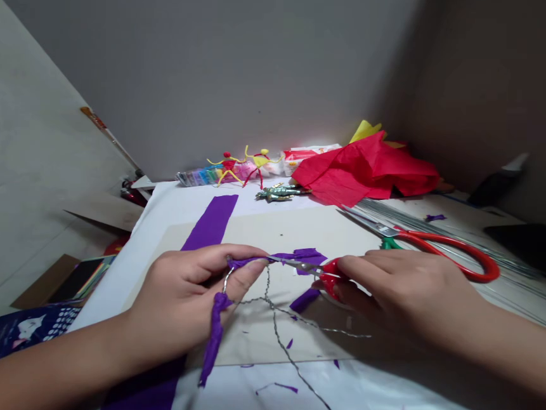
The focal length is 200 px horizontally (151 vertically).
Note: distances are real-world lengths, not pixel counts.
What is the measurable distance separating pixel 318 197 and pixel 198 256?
1.114ft

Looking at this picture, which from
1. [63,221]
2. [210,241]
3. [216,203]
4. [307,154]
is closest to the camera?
[210,241]

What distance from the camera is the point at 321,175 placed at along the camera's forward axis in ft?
1.514

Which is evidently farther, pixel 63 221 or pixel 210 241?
pixel 63 221

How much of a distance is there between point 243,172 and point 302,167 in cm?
16.7

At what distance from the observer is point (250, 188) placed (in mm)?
532

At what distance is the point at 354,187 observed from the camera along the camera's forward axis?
17.56 inches

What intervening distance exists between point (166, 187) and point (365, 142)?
0.570 m

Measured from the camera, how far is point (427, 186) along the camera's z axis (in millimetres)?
369

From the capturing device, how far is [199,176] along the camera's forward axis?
0.561 meters

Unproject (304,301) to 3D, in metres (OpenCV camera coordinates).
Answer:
(0.038, 0.156, 0.243)

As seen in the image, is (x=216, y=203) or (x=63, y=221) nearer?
(x=216, y=203)

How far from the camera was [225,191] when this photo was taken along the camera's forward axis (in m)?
0.531

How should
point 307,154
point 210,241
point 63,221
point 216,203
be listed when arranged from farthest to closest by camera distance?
point 63,221 → point 307,154 → point 216,203 → point 210,241

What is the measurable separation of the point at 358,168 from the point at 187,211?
0.408 meters

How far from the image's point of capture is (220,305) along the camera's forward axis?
0.114 meters

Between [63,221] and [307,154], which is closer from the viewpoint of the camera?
[307,154]

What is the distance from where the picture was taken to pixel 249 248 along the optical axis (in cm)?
15.2

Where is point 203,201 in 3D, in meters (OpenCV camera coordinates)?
(-0.178, -0.013, 0.491)

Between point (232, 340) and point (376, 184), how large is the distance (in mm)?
433

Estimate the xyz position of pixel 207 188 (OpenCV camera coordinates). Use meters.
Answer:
(-0.192, -0.063, 0.557)

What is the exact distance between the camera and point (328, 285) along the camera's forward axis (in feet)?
0.581

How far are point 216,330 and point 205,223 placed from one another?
31.9 cm
